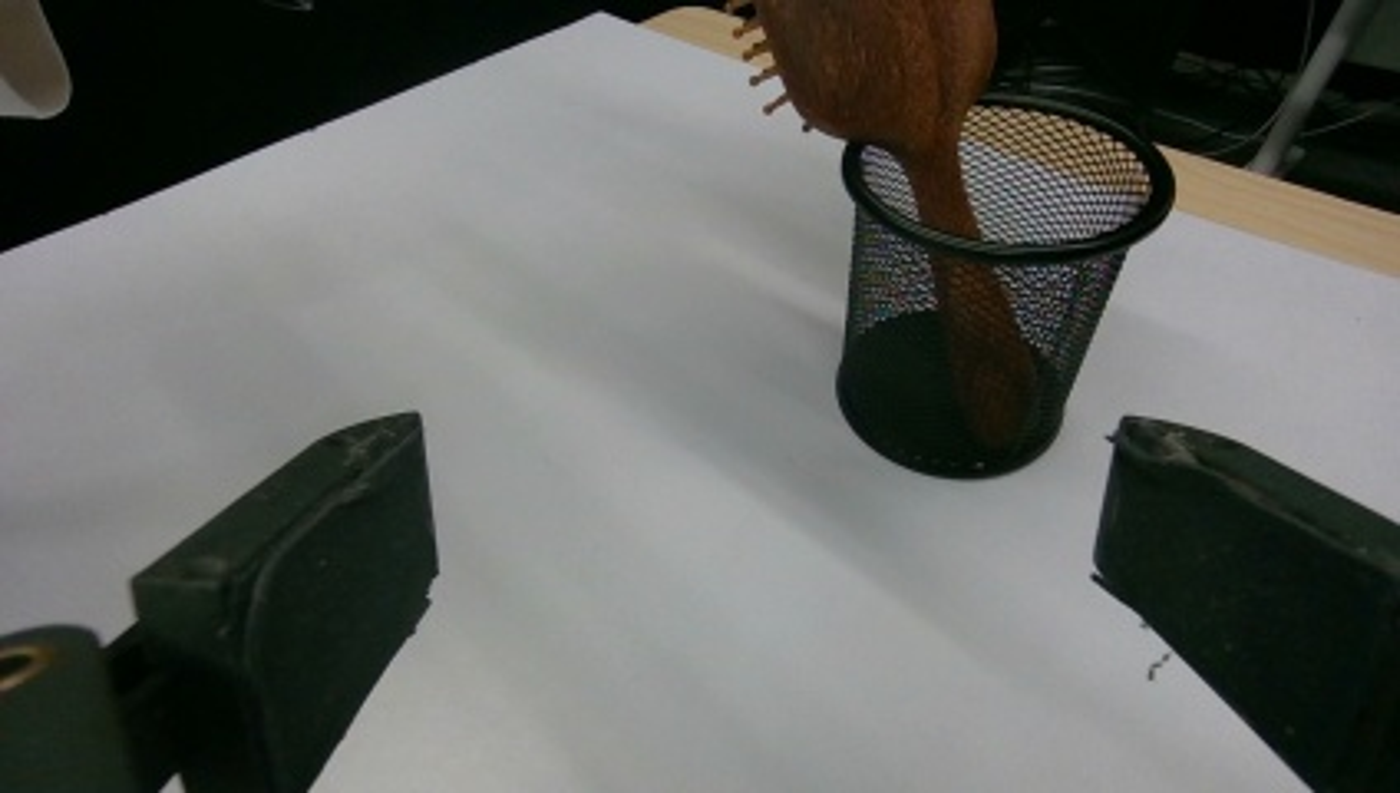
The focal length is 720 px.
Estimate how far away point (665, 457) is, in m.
0.264
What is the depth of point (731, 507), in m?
0.247
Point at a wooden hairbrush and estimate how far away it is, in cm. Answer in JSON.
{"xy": [883, 61], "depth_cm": 19.9}
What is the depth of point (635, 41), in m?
0.527
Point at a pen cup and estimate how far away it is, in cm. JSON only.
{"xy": [1071, 186], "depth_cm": 22.3}
